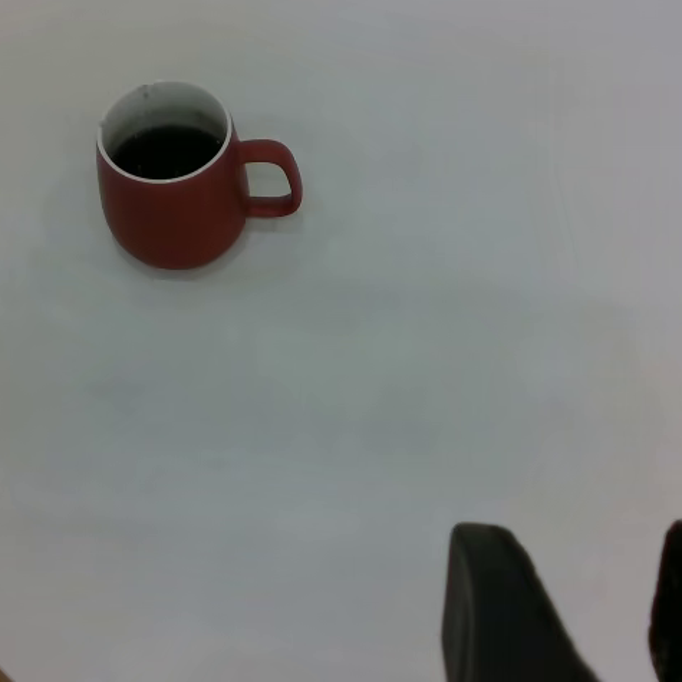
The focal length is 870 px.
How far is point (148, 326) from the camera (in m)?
0.562
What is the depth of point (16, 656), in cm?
46.0
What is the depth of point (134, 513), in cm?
49.9
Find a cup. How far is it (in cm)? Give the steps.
Pixel: (171, 194)
Edge pixels: (139, 88), (232, 243)
Span in pixels = √((232 − 139)² + (243 − 88)²) = 181 px
True span ≈ 11.2 cm
Distance from the camera = focal length × true span ÷ span in pixels = 870 × 11.2 ÷ 181 = 53.8 cm
